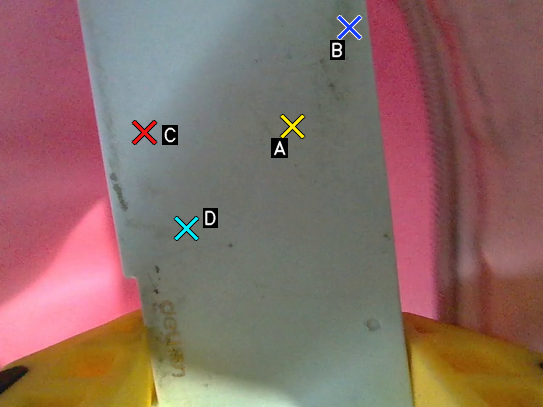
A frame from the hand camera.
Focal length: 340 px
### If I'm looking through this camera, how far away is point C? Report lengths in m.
0.070 meters

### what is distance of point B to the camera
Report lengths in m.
0.067 meters

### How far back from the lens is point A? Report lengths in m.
0.069 meters

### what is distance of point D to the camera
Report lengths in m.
0.071 meters

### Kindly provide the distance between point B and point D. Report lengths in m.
0.053 meters

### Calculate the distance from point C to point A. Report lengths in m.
0.031 meters

